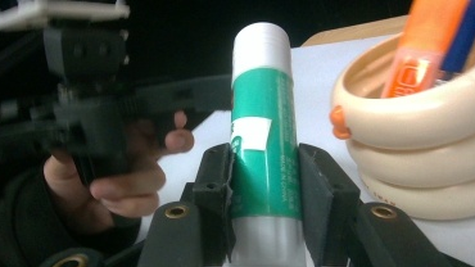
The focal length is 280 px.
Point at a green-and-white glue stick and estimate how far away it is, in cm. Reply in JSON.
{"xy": [265, 139], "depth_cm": 8.4}
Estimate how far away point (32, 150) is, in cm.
14.8
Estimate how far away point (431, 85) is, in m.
0.168
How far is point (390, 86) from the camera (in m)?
0.182
